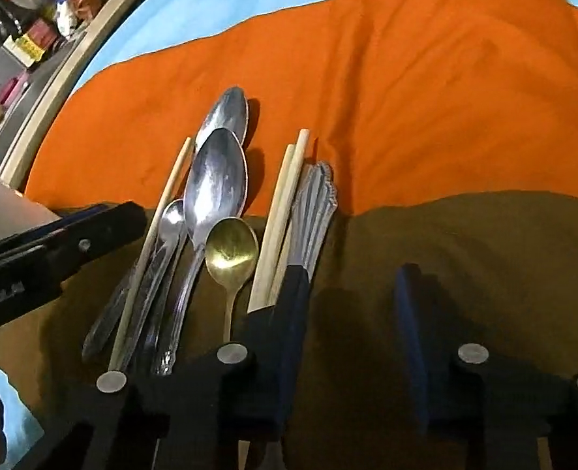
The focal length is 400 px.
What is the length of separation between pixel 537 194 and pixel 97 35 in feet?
2.251

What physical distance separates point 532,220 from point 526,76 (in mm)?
69

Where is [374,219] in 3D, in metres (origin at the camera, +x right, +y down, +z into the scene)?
(0.032, -0.006, 0.150)

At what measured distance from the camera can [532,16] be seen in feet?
0.484

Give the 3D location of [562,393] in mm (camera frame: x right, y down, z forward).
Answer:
(54, 35, 64)

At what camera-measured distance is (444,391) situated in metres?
0.074

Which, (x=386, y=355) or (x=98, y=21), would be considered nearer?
(x=386, y=355)

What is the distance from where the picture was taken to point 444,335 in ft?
0.291

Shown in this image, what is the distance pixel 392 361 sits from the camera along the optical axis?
0.121m

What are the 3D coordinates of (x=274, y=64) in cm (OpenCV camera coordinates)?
(-1.0, -10.1, 22.5)

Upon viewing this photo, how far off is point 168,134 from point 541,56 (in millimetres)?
224

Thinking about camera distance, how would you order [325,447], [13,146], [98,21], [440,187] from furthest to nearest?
[98,21] → [13,146] → [440,187] → [325,447]

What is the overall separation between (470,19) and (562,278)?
0.132 m

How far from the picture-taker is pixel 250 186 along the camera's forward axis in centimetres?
19.0

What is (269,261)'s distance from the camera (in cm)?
15.2

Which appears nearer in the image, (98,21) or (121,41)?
(121,41)

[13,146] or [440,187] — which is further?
[13,146]

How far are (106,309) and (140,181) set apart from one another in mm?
89

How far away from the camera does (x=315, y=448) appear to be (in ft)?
0.394

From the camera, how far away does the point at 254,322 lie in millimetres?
100

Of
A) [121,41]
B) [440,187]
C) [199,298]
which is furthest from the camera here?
[121,41]

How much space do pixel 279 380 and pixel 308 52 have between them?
0.189m

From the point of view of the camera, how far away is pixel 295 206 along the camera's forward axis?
0.162 meters
